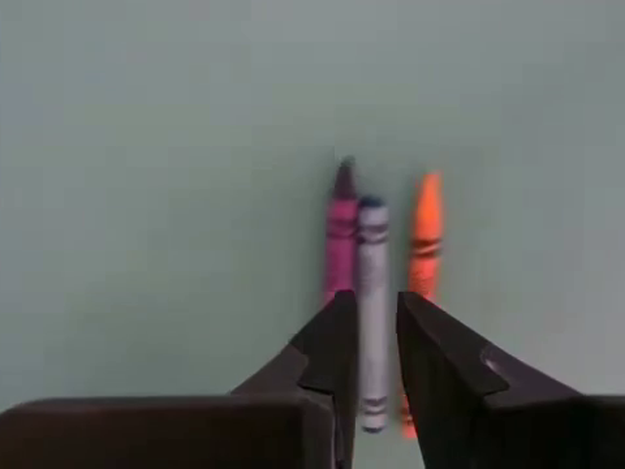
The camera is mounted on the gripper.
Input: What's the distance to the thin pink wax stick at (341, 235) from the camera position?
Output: Somewhere near 15.4 cm.
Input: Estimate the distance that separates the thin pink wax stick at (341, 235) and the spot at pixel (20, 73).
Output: 12.1 cm or so.
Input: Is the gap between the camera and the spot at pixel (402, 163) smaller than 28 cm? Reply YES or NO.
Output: YES.
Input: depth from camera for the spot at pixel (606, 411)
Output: I'd say 3.3 cm.
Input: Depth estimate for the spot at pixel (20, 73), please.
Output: It's 14.5 cm away.
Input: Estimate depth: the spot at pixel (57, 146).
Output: Roughly 14.9 cm.
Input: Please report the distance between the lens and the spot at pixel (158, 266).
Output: 15.8 cm.
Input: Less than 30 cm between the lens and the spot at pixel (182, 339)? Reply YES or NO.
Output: YES.
